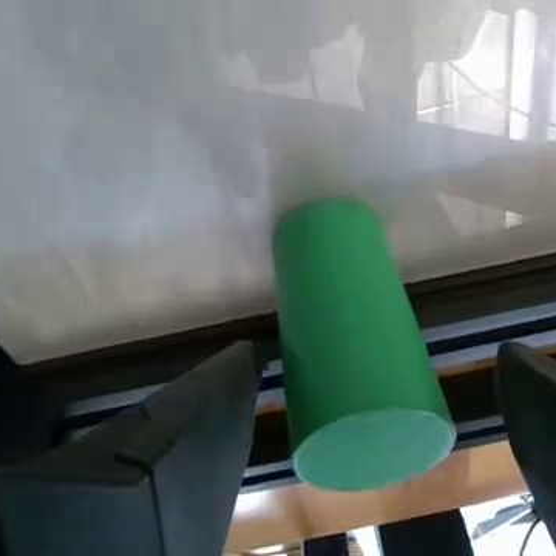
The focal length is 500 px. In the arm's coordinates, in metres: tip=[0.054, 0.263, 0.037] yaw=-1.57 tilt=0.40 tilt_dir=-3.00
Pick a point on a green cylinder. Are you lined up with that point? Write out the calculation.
Green cylinder: pixel (345, 348)
Going straight down, the gripper lands at: (384, 365)
Error right in the picture ≈ -0.009 m
Error up in the picture ≈ 0.009 m
Picture right, in the arm's axes = (cos(yaw), sin(yaw)) = (cos(-1.57), sin(-1.57)) = (0.001, -1.000)
Picture up, in the arm's axes = (-sin(yaw), cos(yaw)) = (1.000, 0.001)
Move = error right × picture right + error up × picture up = -0.009 × (0.001, -1.000) + 0.009 × (1.000, 0.001) = (0.009, 0.009) m
Target = tip + move = (0.054, 0.263) + (0.009, 0.009) = (0.063, 0.272) m
Distance to move = √(0.009² + 0.009²) = 0.013 m
Lined up (within 0.02 m)? 0.013 < 0.02, so yes
